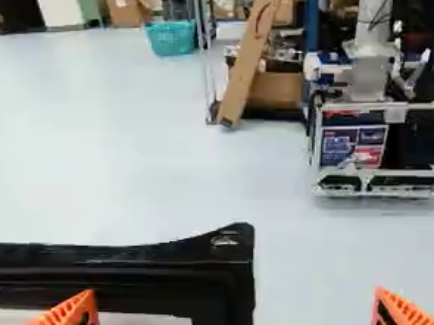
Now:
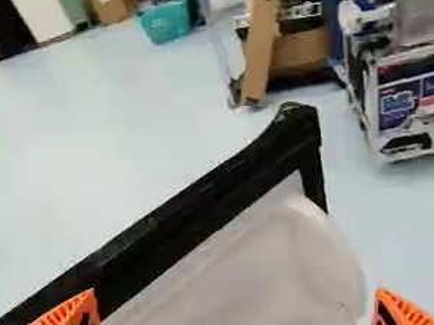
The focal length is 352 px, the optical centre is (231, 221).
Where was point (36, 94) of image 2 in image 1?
[30, 73]
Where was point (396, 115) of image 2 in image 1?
[335, 156]
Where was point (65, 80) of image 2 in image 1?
[62, 66]
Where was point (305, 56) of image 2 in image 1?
[279, 94]
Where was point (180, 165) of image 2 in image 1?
[146, 163]
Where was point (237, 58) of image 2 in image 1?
[223, 82]
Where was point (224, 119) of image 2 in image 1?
[199, 134]
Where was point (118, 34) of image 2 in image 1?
[124, 38]
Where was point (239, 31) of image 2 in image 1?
[228, 59]
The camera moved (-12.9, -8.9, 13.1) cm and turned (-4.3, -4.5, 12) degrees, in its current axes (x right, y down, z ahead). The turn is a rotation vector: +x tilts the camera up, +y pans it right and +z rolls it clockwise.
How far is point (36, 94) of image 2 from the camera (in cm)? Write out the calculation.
Match in image 1: (30, 73)
Lens distortion: small
Corrected for the turn = (30, 73) rotated by (4.3, 4.5, -12) degrees = (32, 91)
Shift in x = 32 - 36 = -4 px, too small to triangulate
Depth by eye ≈ 375.2 cm
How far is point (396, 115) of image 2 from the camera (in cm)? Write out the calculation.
Match in image 1: (335, 156)
Lens distortion: small
Corrected for the turn = (335, 156) rotated by (4.3, 4.5, -12) degrees = (348, 102)
Shift in x = 348 - 396 = -48 px
Pixels from centre = 348 - 231 = 117 px
Depth = (focal length · move right - pixels from centre · move ahead) / shift = (352 · (-12.9) - 117 · 13.1) / (-48) = (-4540.8 - 1532.7) / (-48) = -6073.5 / (-48) = 126.5 cm
